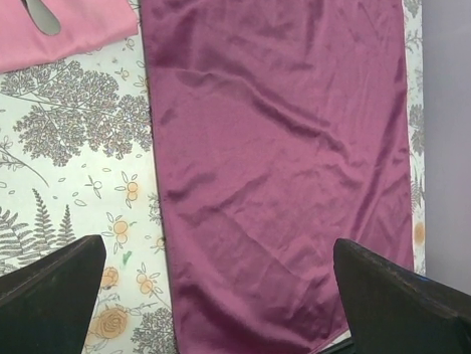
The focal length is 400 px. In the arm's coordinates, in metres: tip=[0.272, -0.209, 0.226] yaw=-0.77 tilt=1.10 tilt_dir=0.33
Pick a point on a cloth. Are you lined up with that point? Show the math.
Cloth: at (276, 58)
Spot straight below the gripper: (46, 229)
Gap right in the picture ≈ 0.246 m
Gap up in the picture ≈ 0.192 m
Picture right, in the arm's axes = (cos(yaw), sin(yaw)) = (cos(-0.77), sin(-0.77)) = (0.718, -0.696)
Picture up, in the arm's axes = (-sin(yaw), cos(yaw)) = (0.696, 0.718)
Move = gap right × picture right + gap up × picture up = 0.246 × (0.718, -0.696) + 0.192 × (0.696, 0.718) = (0.310, -0.033) m
New position = tip + move = (0.272, -0.209) + (0.310, -0.033) = (0.582, -0.242) m
Distance to move = √(0.310² + (-0.033)²) = 0.312 m
Lined up (within 0.02 m)? 0.312 ≥ 0.02, so no
